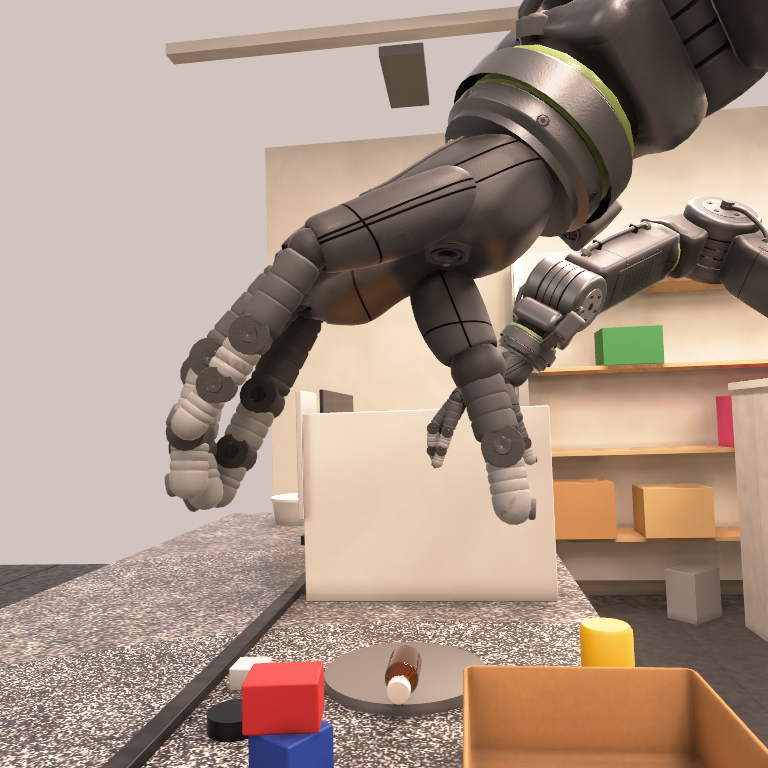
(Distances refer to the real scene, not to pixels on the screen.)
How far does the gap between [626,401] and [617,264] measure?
368.1 cm

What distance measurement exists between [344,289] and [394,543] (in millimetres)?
938

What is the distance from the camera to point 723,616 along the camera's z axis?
3.813m

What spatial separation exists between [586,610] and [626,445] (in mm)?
3363

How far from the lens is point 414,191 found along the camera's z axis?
7.52 inches

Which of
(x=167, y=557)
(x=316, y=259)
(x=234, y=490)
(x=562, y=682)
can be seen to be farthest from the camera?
(x=167, y=557)

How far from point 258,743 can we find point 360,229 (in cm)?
48.5

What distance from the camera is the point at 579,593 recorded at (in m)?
1.119

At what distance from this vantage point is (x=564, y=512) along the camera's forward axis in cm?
381.4

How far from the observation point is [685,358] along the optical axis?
414.0 cm

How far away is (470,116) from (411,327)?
14.428 feet

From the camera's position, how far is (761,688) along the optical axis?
2.816 m

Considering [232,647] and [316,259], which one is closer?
[316,259]

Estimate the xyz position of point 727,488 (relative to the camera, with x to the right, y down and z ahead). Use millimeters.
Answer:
(2121, 645, 4071)

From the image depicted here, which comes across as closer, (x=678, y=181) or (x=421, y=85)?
(x=421, y=85)

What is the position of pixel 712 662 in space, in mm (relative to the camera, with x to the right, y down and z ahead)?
(1556, 1320, 3124)

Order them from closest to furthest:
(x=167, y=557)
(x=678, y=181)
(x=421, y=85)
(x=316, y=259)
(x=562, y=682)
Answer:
(x=316, y=259) → (x=562, y=682) → (x=167, y=557) → (x=421, y=85) → (x=678, y=181)

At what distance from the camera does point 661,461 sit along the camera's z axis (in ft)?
13.537

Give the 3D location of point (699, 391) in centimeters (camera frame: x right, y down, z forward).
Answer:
(197.2, 4.7, 412.0)

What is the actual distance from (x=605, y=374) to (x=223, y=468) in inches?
166.66

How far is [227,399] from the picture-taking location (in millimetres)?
189

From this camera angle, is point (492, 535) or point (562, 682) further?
point (492, 535)

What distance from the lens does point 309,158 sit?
15.566 ft
